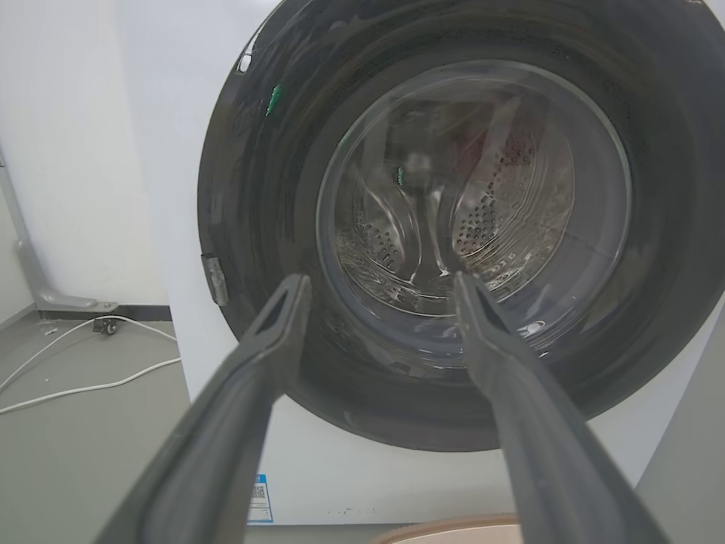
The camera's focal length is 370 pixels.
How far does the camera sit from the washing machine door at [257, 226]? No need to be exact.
Seen from the camera, the washing machine door at [257, 226] lies at a depth of 332mm.
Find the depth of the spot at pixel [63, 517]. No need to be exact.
The spot at pixel [63, 517] lies at roughly 599mm from the camera.
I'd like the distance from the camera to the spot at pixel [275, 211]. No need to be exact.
Along the camera's viewing axis, the spot at pixel [275, 211] is 334mm out.
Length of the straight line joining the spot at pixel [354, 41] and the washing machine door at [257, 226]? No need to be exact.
From the spot at pixel [354, 41] to the washing machine door at [257, 226] it is 169mm.
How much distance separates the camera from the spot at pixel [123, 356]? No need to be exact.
Measured from the camera, the spot at pixel [123, 356] is 967mm away.
